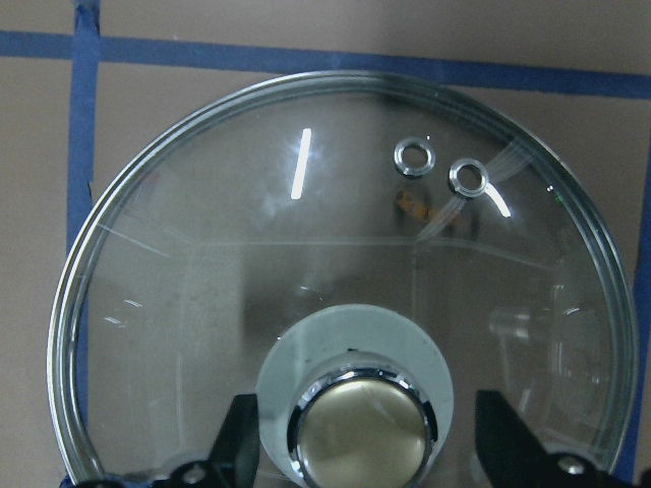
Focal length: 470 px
The camera is separated from the steel knob at pixel (358, 428) by 13.7 centimetres.
From the surface at (135, 226) to the steel knob at pixel (358, 428) it is 12.2 centimetres.
The distance from the camera to the surface at (399, 361) is 15.5 centimetres.
